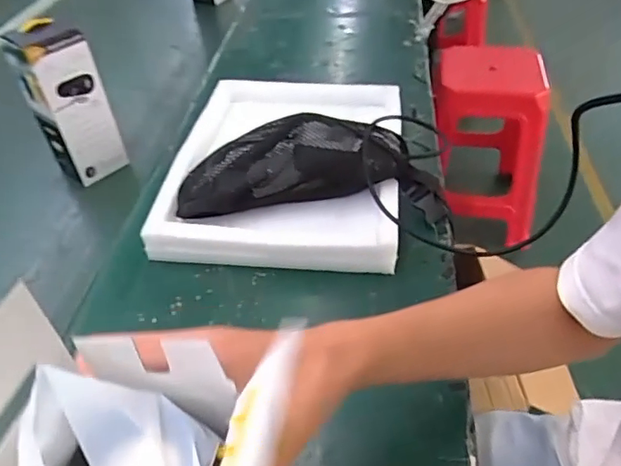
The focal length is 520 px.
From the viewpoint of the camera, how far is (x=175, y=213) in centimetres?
61.2

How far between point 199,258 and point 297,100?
34.4 cm

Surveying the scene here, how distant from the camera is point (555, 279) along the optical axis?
16.62 inches

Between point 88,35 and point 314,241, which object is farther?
point 88,35

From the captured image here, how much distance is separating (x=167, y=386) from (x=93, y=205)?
1.819 ft

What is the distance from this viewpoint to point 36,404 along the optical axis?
19.4cm

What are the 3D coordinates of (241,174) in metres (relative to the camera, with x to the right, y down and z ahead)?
(-0.080, -0.068, 0.607)

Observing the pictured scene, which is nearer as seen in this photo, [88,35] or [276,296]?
[276,296]

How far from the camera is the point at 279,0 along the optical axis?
4.109ft

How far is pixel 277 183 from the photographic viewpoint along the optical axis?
614 millimetres

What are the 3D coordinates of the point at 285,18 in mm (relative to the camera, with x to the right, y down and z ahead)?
(-57, -483, 1171)

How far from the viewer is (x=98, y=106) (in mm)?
707

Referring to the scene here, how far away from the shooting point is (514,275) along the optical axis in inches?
16.92

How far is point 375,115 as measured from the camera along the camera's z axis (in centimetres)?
82.0

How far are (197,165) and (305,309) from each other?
24.3cm

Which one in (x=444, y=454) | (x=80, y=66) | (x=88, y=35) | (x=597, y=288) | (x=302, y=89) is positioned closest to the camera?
(x=597, y=288)

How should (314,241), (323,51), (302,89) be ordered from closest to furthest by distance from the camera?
(314,241) → (302,89) → (323,51)

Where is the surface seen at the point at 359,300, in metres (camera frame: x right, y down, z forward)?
(0.052, 0.071, 0.551)

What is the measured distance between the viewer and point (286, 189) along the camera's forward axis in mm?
617

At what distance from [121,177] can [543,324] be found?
1.989ft

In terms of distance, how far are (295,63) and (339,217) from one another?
50.2 centimetres

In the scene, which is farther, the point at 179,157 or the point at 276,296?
the point at 179,157

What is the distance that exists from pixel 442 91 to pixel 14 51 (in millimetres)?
1078
